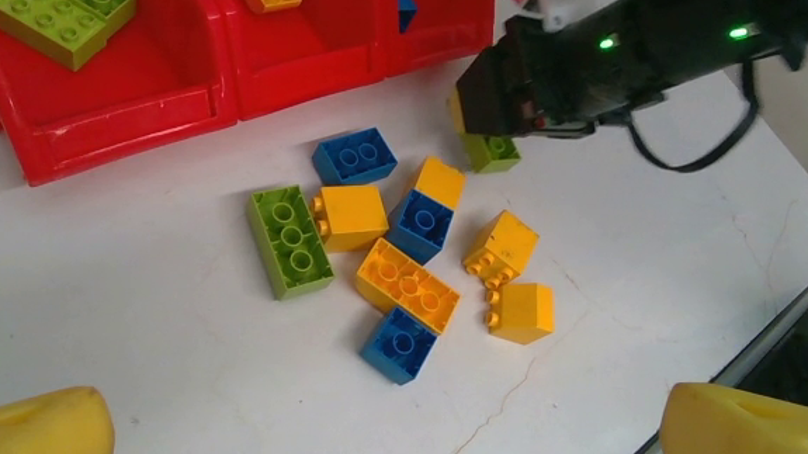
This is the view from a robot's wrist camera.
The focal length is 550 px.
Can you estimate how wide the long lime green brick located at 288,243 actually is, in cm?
About 3.5 centimeters.

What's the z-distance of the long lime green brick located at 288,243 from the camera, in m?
About 0.331 meters.

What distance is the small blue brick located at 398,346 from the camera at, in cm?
About 32.7 centimeters.

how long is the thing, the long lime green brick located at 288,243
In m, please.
About 0.066 meters.

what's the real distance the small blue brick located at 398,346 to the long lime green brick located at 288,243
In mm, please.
About 89 millimeters.

